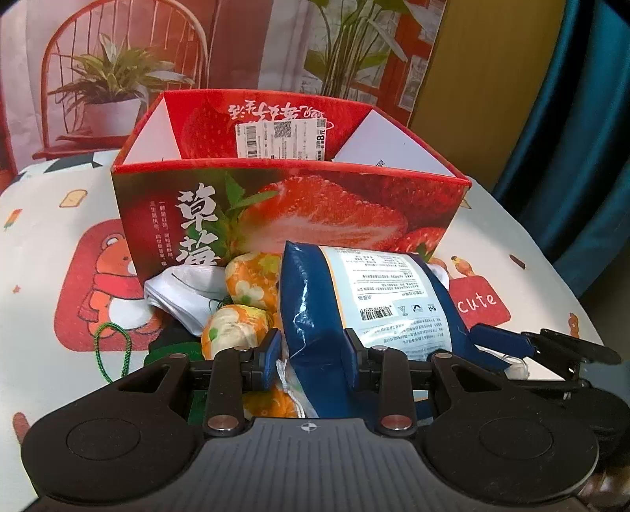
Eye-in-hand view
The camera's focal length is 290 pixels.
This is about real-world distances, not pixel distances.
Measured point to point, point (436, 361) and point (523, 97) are 785 mm apart.
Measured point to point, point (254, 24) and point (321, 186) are 499 mm apart.
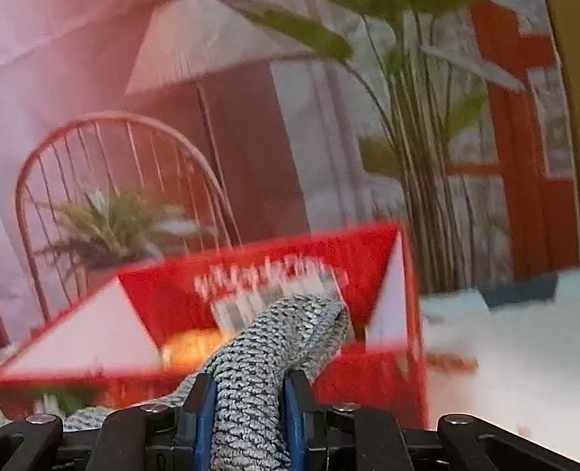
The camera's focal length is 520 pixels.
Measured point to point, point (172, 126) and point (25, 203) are 330 mm apart.
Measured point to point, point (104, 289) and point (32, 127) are 449 mm apart.
